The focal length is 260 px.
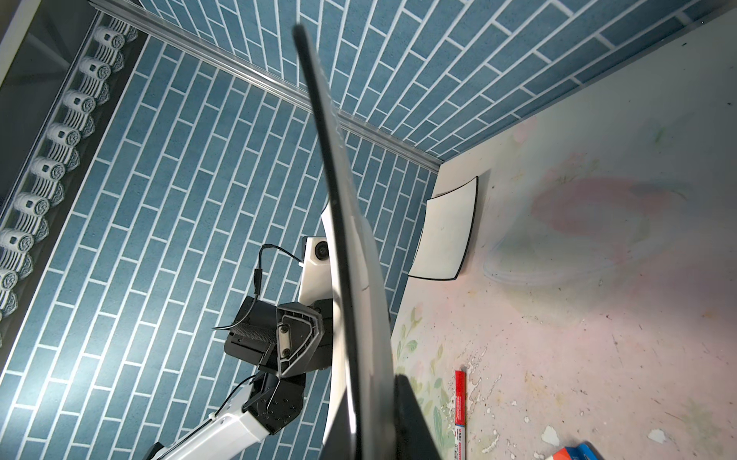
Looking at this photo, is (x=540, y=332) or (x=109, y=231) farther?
(x=109, y=231)

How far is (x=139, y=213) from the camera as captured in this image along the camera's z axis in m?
0.632

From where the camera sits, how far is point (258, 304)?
322 mm

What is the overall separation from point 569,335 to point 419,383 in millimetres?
340

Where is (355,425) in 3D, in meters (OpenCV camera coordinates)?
(-0.005, 0.043, 0.064)

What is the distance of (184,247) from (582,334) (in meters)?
0.812

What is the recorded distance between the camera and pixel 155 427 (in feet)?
2.095

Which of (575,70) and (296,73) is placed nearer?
(575,70)

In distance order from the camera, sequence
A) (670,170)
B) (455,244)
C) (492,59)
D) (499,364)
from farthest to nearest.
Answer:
1. (455,244)
2. (492,59)
3. (499,364)
4. (670,170)

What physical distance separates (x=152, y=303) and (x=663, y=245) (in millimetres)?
929

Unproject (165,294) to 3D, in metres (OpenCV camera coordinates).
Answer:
(-0.522, 0.125, 0.646)

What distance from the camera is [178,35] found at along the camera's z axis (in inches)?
25.37

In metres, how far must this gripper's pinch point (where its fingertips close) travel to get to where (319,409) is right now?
0.792

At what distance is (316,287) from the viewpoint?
0.283 meters

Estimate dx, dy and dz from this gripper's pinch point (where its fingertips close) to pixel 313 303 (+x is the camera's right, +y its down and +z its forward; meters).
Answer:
(-0.065, 0.013, 0.185)

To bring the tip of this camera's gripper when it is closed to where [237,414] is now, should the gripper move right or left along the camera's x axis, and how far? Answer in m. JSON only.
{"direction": "left", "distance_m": 0.170}

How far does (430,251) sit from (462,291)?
0.547ft

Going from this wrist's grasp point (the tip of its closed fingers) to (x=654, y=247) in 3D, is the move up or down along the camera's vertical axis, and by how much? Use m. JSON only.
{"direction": "up", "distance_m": 0.045}

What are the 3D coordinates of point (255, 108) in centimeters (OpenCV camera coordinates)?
(-32.6, -33.9, 71.0)

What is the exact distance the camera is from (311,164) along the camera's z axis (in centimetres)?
75.1

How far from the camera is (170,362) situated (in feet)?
2.125

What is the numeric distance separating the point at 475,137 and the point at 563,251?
0.411 meters

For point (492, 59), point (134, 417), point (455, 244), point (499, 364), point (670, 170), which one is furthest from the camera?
point (134, 417)

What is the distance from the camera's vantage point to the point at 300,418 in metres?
0.739

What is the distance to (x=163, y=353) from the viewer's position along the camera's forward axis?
0.644 meters

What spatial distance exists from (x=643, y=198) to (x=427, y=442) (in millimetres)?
375

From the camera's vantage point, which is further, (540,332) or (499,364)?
(499,364)
